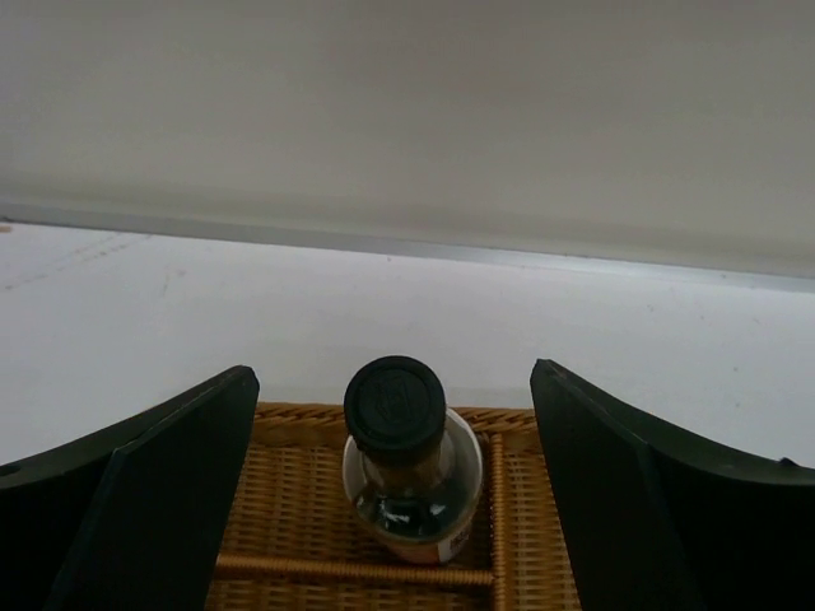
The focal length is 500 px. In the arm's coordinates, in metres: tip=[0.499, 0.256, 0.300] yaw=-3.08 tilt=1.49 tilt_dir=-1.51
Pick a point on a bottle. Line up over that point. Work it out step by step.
Bottle: at (411, 458)
Where the gripper would land: (395, 386)
Error right in the image ~ 0.003 m
Error up in the image ~ -0.018 m
Image right, in the arm's axes = (cos(yaw), sin(yaw)) = (cos(-3.08), sin(-3.08)) = (-0.998, -0.062)
Image up, in the arm's axes = (-sin(yaw), cos(yaw)) = (0.062, -0.998)
Move = error right * image right + error up * image up = 0.003 * (-0.998, -0.062) + (-0.018) * (0.062, -0.998) = (-0.004, 0.018) m
Goal = tip + move = (0.499, 0.256) + (-0.004, 0.018) = (0.495, 0.274) m
Length of the move = sqrt((-0.004)**2 + 0.018**2) = 0.018 m
Lined up before moving (within 0.02 m)? 0.018 < 0.02, so yes
